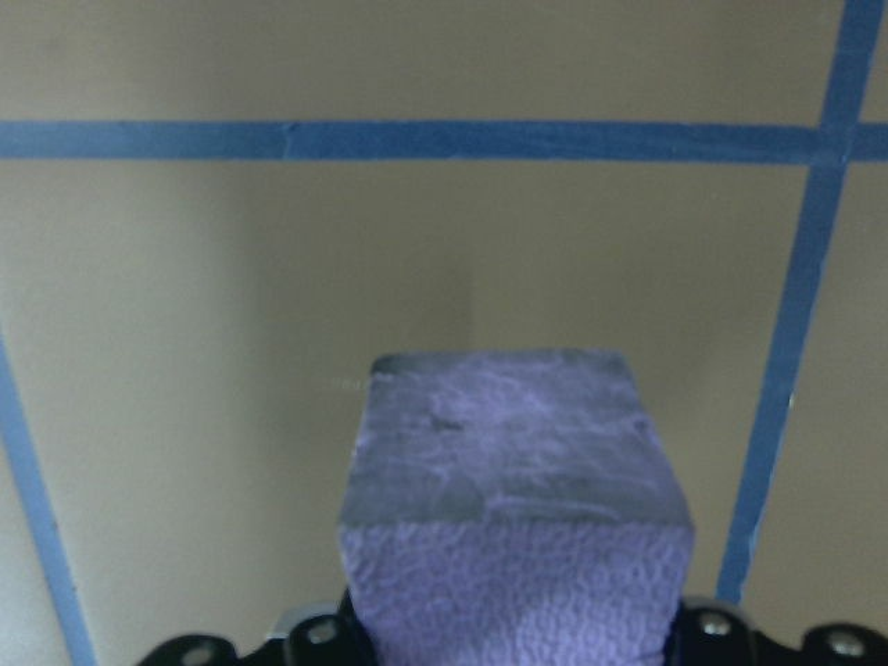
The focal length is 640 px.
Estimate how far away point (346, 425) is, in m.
0.203
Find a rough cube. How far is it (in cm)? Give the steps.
Location: (514, 514)
Endpoints: (342, 508), (687, 508)
Apparent span = 687 - 342 = 345 px
Physical span ~ 5.6 cm
Distance from the camera = focal length * physical span / apparent span = 640 * 5.6 / 345 = 10.4 cm
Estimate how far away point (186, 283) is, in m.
0.186
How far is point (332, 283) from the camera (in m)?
0.185
